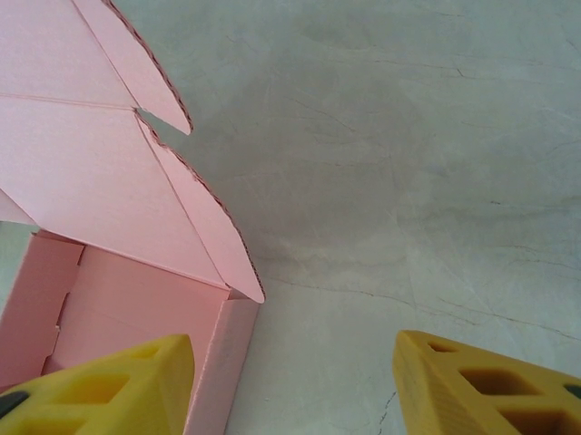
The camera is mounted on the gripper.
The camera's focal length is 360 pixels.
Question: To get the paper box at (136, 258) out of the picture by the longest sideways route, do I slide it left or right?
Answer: right

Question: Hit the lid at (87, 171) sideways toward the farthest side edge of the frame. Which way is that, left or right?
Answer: right

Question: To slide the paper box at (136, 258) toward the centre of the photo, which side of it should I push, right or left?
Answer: left

